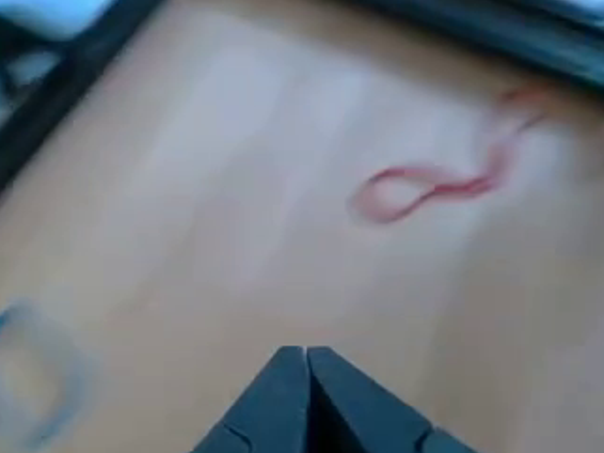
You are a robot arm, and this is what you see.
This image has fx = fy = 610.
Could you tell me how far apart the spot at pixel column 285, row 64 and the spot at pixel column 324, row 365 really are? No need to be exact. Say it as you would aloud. thirteen inches
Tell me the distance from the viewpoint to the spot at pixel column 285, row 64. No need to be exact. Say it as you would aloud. sixteen inches
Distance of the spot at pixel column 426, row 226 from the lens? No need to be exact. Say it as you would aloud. fourteen inches
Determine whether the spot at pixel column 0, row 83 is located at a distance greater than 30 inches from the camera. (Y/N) N
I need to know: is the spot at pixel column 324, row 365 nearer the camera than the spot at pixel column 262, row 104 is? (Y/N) Y
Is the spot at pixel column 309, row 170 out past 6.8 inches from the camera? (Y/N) Y
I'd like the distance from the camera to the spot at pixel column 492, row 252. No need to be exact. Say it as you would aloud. thirteen inches
